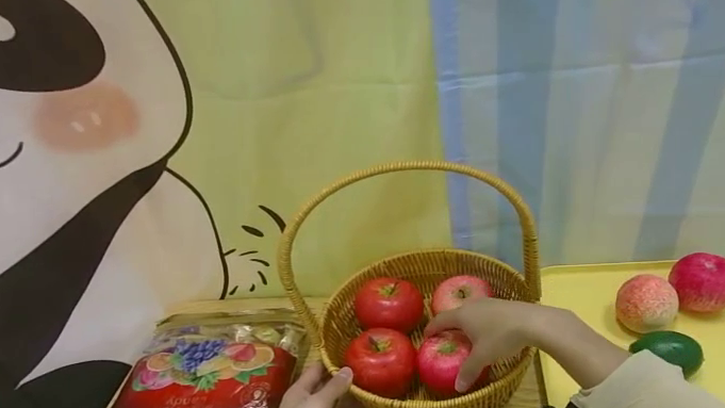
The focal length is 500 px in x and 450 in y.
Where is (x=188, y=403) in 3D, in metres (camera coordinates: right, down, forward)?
(-0.182, 0.235, 0.537)

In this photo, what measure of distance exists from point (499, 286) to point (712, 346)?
259 millimetres

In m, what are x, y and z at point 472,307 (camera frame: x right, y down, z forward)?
(0.101, 0.105, 0.439)

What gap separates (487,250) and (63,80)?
0.494 metres

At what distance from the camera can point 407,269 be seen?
25.70 inches

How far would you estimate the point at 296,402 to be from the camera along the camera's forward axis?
44.1 centimetres

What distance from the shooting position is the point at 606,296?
622 millimetres

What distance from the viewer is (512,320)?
1.311ft

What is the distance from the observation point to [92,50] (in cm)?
56.4

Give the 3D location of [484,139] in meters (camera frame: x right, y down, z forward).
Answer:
(0.132, -0.078, 0.542)

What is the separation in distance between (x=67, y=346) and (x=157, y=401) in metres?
0.122

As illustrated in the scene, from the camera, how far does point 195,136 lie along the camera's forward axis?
1.980 ft

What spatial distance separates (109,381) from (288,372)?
0.751 feet

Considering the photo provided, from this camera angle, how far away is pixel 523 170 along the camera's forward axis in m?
0.567

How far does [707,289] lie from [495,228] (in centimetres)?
26.0

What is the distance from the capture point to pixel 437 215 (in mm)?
604

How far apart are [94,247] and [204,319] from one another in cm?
15.8

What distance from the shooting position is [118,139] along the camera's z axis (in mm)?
599
